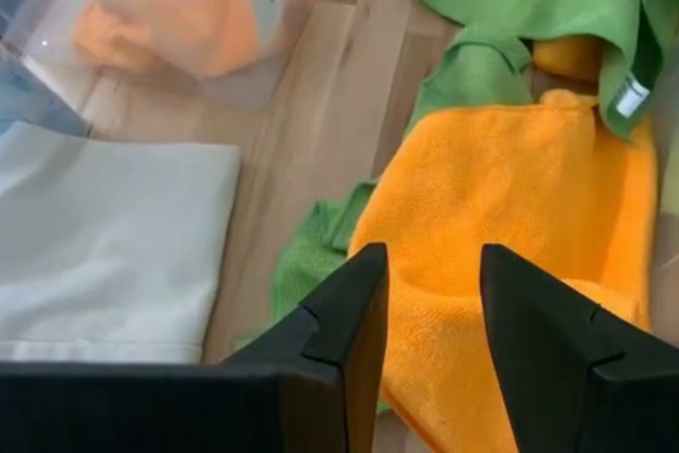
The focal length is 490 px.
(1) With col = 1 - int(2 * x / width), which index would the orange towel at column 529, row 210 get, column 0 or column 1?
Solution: Column 0.
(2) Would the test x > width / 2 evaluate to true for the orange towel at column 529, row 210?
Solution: Yes.
